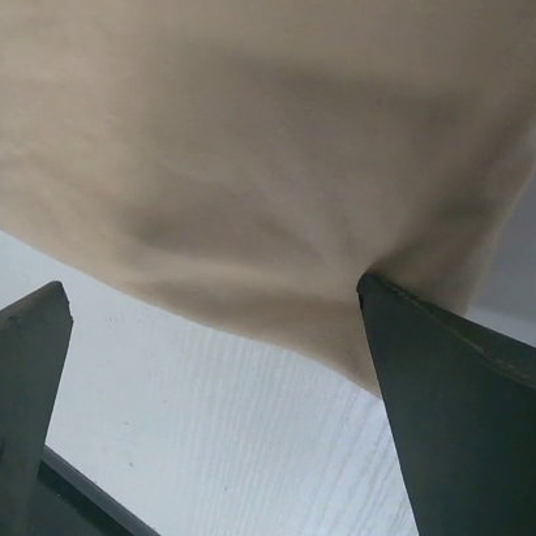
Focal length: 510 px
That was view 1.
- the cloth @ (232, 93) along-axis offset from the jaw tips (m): 0.051
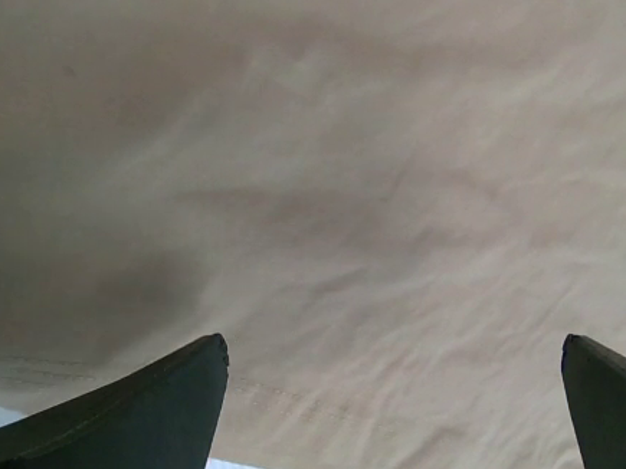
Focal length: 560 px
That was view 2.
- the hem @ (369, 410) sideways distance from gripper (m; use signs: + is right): -0.010
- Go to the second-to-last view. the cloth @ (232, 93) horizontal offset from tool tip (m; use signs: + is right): 0.005
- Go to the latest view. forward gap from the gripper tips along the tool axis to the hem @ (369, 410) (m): 0.017
